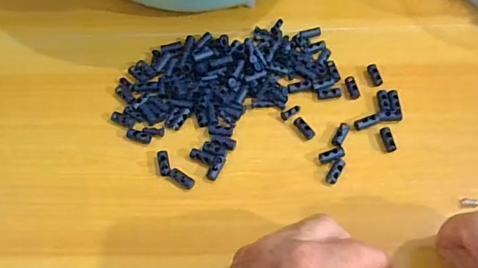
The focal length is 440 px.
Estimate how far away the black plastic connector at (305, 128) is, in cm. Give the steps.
Edges: (296, 118), (312, 138)
Real size ≈ 2.0 cm
Apparent size = sqrt((312 - 296)^2 + (138 - 118)^2) = 26 px
Depth = focal length * real size / apparent size = 440 * 2.0 / 26 = 33.8 cm
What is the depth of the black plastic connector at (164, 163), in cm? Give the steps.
Edges: (161, 150), (166, 176)
Real size ≈ 1.9 cm
Apparent size = sqrt((166 - 161)^2 + (176 - 150)^2) = 26 px
Depth = focal length * real size / apparent size = 440 * 1.9 / 26 = 32.2 cm
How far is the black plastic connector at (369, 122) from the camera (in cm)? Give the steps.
Edges: (354, 127), (379, 116)
Real size ≈ 2.1 cm
Apparent size = sqrt((379 - 354)^2 + (127 - 116)^2) = 27 px
Depth = focal length * real size / apparent size = 440 * 2.1 / 27 = 34.2 cm
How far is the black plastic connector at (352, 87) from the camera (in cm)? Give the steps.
Edges: (348, 76), (356, 99)
Real size ≈ 1.9 cm
Apparent size = sqrt((356 - 348)^2 + (99 - 76)^2) = 24 px
Depth = focal length * real size / apparent size = 440 * 1.9 / 24 = 34.8 cm
